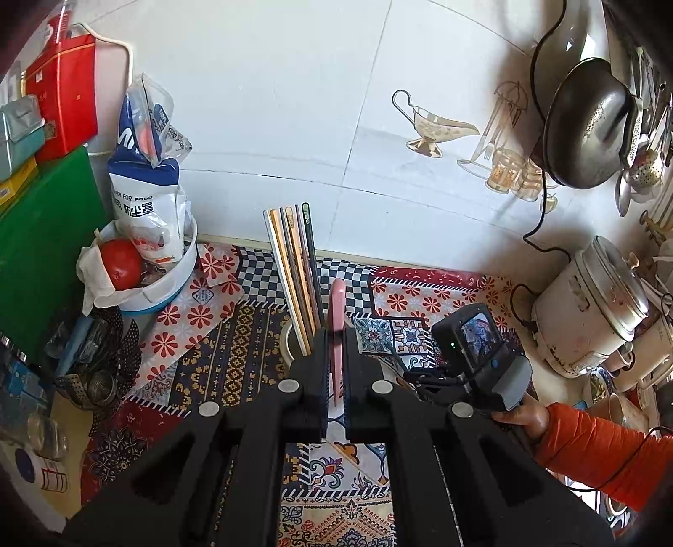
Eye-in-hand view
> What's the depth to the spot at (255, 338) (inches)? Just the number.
14.2
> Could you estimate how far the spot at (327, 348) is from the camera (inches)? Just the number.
4.2
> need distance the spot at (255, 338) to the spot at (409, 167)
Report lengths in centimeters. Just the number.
33.4
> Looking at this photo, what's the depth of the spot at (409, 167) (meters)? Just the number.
0.336
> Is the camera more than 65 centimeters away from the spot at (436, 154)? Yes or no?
no
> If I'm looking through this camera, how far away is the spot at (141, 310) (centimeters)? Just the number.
28.1
